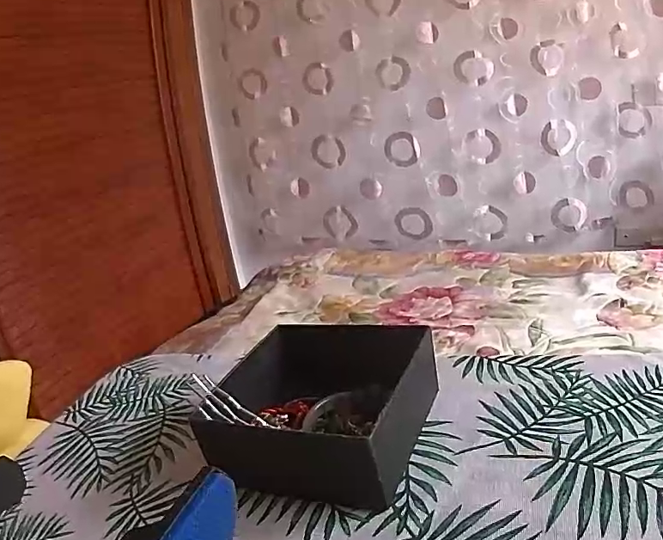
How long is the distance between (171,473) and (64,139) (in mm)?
942

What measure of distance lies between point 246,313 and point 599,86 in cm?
154.0

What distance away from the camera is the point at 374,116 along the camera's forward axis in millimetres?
2138

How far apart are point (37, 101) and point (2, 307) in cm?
42.0

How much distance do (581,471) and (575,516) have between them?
3.6 centimetres

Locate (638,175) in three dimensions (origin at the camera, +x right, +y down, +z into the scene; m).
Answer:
(1.182, -0.402, 1.809)

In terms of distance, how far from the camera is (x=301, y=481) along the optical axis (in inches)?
11.66

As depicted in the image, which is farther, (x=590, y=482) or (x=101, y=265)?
(x=101, y=265)

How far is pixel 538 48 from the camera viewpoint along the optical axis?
1.809 m

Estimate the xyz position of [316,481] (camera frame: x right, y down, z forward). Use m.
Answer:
(-0.012, 0.121, 0.291)

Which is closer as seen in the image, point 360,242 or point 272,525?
point 272,525

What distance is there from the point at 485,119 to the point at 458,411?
184.5cm

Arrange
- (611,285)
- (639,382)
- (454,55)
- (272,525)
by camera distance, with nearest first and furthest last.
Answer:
(272,525), (639,382), (611,285), (454,55)

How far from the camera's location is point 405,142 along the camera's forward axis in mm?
2129

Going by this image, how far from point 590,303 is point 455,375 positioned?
2.738ft

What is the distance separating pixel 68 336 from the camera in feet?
3.412

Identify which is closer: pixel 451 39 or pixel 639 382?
pixel 639 382

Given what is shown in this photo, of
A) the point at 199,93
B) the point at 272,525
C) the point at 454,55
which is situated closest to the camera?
the point at 272,525

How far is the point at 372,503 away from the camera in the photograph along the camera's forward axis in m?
0.280

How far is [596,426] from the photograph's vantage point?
300mm

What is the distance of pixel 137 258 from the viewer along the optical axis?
1.272 meters

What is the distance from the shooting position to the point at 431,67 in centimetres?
198.8

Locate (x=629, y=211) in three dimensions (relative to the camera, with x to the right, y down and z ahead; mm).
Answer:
(1177, -259, 1872)
